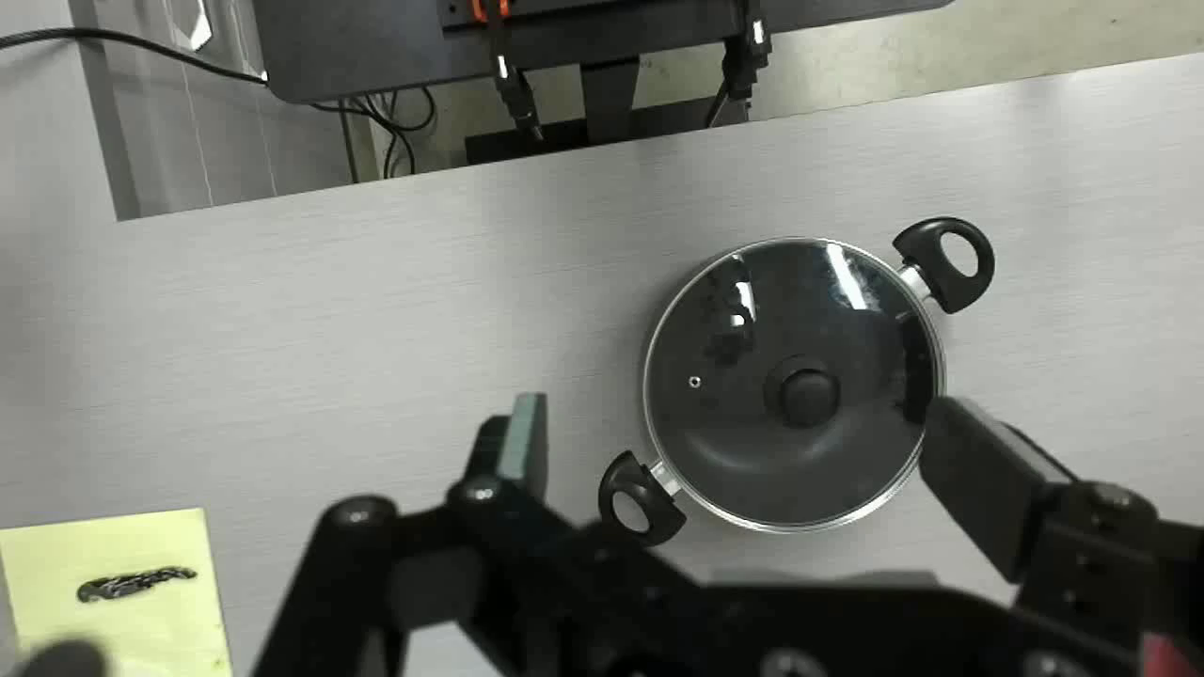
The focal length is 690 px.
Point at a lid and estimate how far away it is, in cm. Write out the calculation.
Position in the image: (752, 451)
Opposite edges: (744, 524), (834, 242)
Apparent size = sqrt((834 - 744)^2 + (524 - 242)^2) = 296 px
Physical size: about 25.0 cm
Depth = focal length * physical size / apparent size = 690 * 25.0 / 296 = 58.3 cm
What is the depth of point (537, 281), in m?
0.693
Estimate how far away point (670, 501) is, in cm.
59.7
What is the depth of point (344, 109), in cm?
154.7
